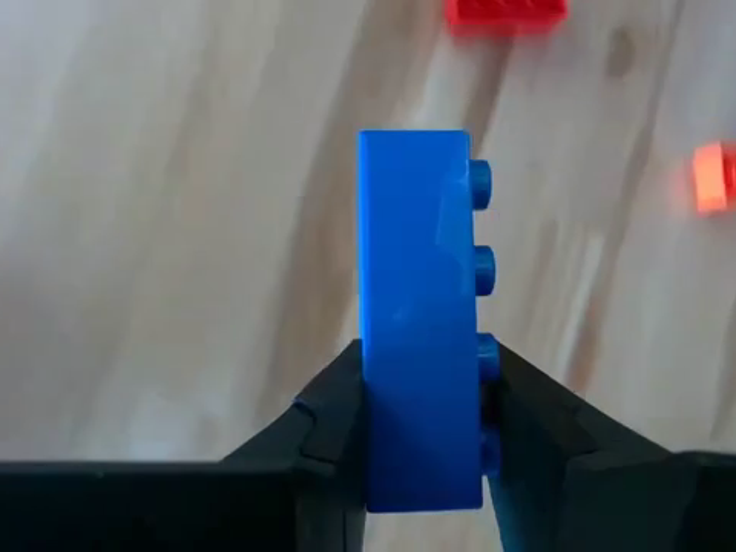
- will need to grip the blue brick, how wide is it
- 0.8 inches.
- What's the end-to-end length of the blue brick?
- 2.5 inches.
